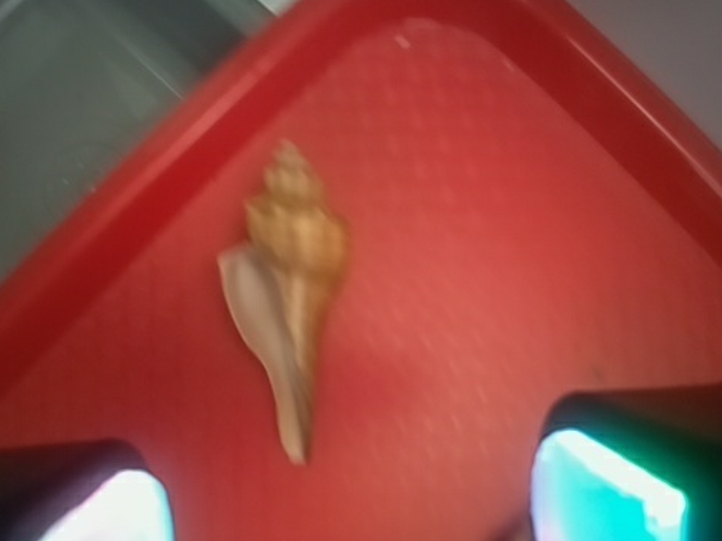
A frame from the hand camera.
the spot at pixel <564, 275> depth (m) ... 0.155
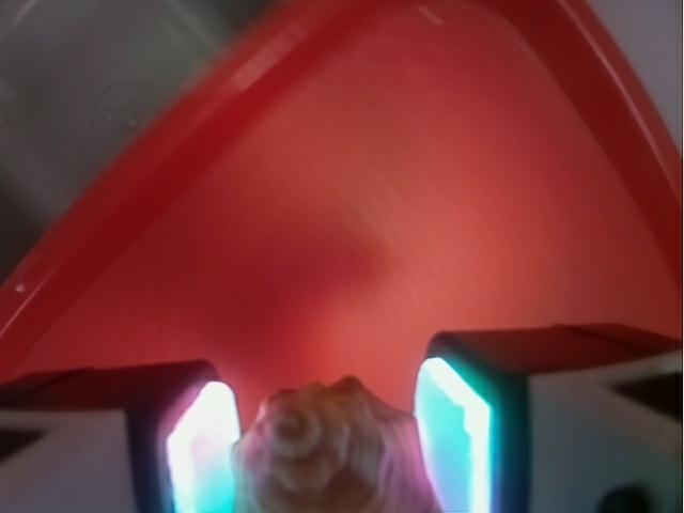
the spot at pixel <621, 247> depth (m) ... 0.126
